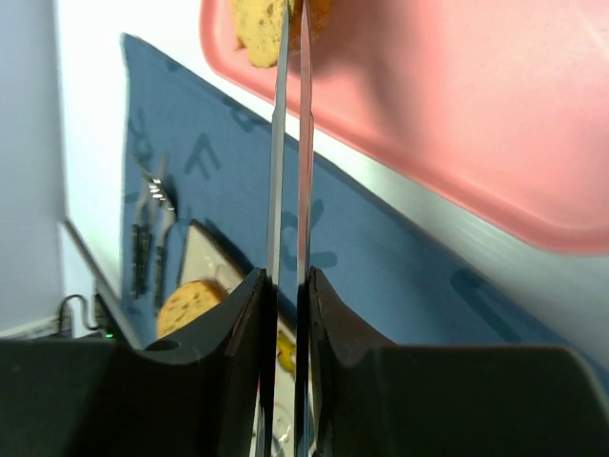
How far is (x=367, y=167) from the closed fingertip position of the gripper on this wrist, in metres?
0.099

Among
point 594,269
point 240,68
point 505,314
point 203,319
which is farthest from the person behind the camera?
point 240,68

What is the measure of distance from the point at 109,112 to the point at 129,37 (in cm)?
12.7

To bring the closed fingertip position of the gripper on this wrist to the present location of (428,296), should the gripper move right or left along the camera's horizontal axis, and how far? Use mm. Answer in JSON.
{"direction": "right", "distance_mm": 74}

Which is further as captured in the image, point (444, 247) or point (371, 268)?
point (371, 268)

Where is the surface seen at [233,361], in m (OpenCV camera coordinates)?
(-0.012, 0.021, 0.063)

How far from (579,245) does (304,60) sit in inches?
5.31

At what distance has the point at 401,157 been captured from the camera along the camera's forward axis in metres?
0.196

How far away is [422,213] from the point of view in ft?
0.658

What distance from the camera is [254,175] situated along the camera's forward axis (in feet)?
0.952

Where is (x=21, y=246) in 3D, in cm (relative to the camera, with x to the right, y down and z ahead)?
(-58.0, 2.4, 75.4)

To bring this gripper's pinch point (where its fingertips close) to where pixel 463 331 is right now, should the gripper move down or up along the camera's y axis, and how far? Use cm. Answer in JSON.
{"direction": "down", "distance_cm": 3.4}

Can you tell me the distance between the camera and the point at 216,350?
0.067 meters

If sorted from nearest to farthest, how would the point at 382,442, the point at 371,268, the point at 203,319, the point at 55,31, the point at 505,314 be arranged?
1. the point at 382,442
2. the point at 203,319
3. the point at 505,314
4. the point at 371,268
5. the point at 55,31

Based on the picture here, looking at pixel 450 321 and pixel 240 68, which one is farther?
pixel 240 68

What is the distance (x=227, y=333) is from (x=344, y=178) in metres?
0.161

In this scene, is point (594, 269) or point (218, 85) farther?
point (218, 85)

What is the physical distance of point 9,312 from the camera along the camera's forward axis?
0.832m

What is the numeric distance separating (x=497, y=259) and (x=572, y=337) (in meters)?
0.045

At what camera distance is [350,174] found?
8.93 inches

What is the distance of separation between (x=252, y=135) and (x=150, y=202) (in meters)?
0.213

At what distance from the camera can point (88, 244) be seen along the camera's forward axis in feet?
2.231

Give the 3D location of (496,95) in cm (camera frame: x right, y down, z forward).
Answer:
(8.4, -6.1, 16.2)

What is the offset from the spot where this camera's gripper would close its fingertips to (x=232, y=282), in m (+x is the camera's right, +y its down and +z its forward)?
(-0.057, 0.025, 0.176)

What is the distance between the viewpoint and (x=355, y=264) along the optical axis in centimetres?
23.7

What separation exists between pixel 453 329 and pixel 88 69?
0.549 m

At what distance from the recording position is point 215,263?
1.111 feet
